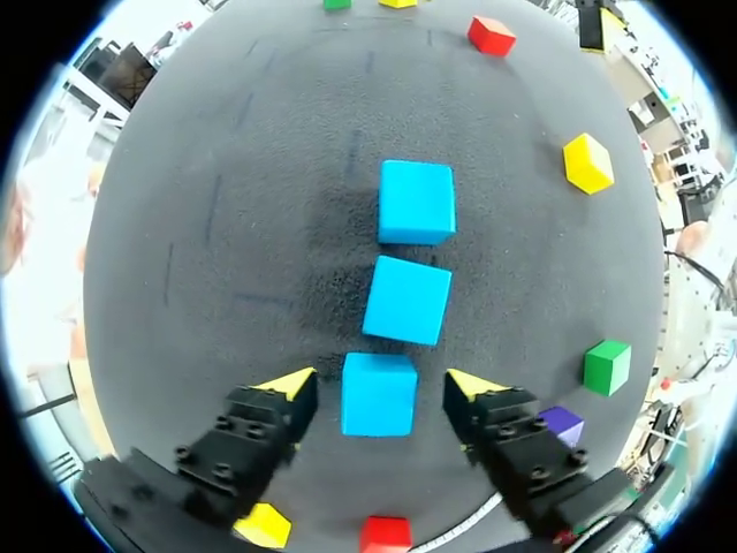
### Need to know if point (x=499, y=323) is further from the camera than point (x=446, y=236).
yes

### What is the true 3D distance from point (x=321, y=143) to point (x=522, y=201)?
0.125 meters

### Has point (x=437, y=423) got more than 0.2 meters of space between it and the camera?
no

